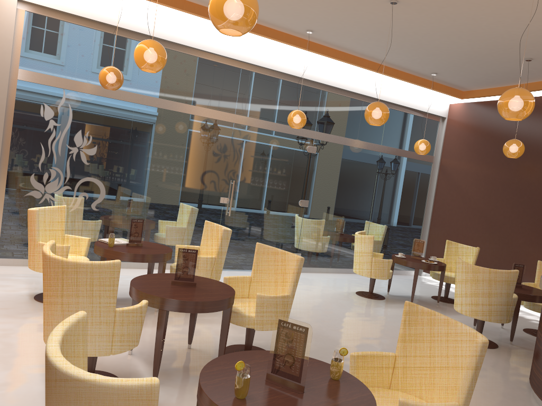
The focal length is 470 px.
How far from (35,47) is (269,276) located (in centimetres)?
447

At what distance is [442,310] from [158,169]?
495 cm

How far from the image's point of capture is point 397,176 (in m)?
9.75

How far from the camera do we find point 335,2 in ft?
19.6

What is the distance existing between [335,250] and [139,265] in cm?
380

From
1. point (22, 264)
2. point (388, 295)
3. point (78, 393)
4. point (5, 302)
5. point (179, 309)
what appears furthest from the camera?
point (388, 295)

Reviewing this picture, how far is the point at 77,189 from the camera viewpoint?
670cm

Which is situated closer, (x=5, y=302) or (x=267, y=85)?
(x=5, y=302)

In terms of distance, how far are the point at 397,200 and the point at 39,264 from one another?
708cm

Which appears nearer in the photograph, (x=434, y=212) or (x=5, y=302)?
(x=5, y=302)

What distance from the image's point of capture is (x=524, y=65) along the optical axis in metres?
7.44

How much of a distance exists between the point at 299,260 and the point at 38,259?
2811mm

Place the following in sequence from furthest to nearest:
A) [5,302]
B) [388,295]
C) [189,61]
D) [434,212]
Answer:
[434,212], [388,295], [189,61], [5,302]

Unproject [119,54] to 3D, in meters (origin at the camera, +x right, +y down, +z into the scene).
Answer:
(-2.19, -2.15, 6.78)

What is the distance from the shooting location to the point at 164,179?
7317mm

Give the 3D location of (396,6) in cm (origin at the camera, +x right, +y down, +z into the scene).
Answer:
(155, -244, 580)

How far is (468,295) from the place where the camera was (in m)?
5.70

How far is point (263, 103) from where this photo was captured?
802 centimetres

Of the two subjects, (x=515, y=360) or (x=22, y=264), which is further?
(x=22, y=264)

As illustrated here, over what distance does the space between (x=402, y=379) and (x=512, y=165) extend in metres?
7.08

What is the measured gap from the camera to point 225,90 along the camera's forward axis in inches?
301

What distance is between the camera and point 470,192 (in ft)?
31.1

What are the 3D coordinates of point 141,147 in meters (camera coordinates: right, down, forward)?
(-1.95, -0.84, 7.09)
